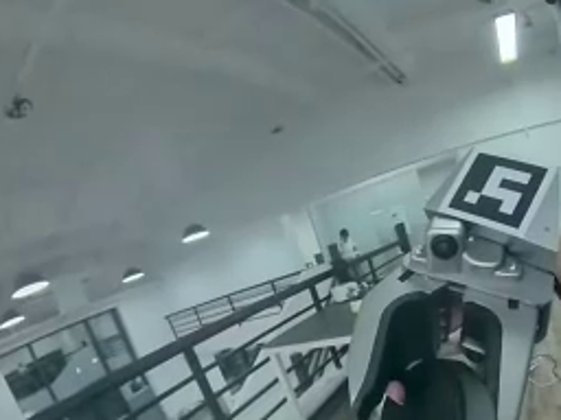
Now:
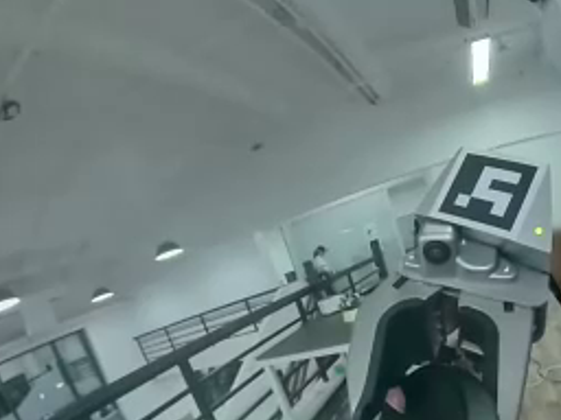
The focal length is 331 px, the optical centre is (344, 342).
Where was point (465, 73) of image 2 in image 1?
[492, 50]
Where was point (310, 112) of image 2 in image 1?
[333, 93]
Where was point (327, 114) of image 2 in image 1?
[352, 94]
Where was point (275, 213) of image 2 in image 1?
[300, 195]
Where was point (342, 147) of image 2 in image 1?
[368, 128]
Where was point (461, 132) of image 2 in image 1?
[491, 112]
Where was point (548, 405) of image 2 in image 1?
[559, 409]
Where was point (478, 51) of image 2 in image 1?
[504, 27]
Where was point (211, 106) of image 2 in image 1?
[230, 90]
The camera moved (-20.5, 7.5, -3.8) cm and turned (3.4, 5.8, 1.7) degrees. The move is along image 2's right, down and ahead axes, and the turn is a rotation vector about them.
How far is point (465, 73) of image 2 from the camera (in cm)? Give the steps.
Same point in image 1: (492, 50)
Lens distortion: too large to triangulate
Depth ≈ 438.0 cm
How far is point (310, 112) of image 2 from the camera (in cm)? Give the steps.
Same point in image 1: (333, 93)
Lens distortion: too large to triangulate
Depth ≈ 500.8 cm
